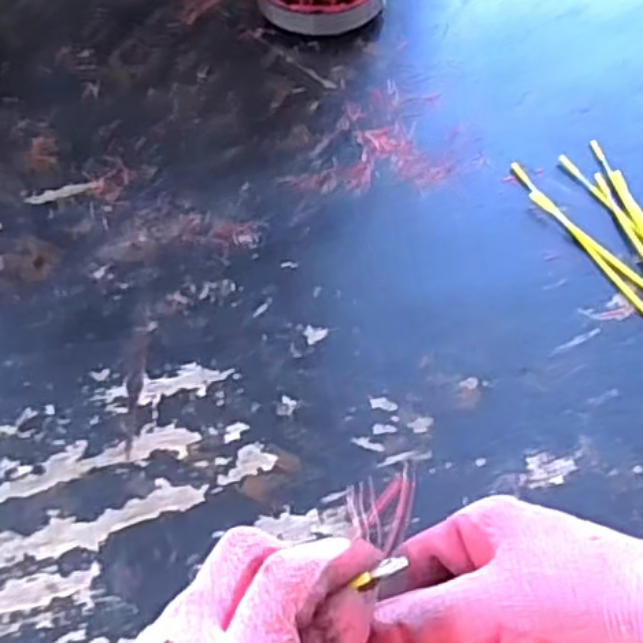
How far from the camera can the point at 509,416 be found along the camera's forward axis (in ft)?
1.26

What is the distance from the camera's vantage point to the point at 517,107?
1.571ft

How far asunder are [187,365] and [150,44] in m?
0.24

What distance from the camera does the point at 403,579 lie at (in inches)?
12.58

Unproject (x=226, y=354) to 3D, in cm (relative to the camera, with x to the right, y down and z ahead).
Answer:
(-4.7, 1.6, 40.7)

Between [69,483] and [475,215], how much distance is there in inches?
9.76

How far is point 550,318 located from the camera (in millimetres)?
410

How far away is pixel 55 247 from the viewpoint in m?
0.45

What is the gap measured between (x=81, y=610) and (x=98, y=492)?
0.05 meters

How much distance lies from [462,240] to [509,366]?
0.255 feet

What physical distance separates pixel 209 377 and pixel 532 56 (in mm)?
291

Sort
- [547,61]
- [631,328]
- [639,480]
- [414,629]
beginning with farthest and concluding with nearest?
[547,61] → [631,328] → [639,480] → [414,629]

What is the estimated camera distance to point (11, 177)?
47.2cm

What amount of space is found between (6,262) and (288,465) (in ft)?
0.65

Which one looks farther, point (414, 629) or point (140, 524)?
point (140, 524)

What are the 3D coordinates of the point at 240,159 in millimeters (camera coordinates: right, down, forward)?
(-48, -96, 471)

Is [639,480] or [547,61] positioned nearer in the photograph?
[639,480]

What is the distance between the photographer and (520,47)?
0.50m

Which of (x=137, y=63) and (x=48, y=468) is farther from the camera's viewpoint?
(x=137, y=63)

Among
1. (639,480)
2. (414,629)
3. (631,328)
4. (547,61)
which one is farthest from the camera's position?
(547,61)

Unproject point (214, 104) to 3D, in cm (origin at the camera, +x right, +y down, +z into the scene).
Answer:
(-6.7, -13.6, 49.5)

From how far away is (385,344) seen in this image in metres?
0.41

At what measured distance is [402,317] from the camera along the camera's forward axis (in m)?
0.41
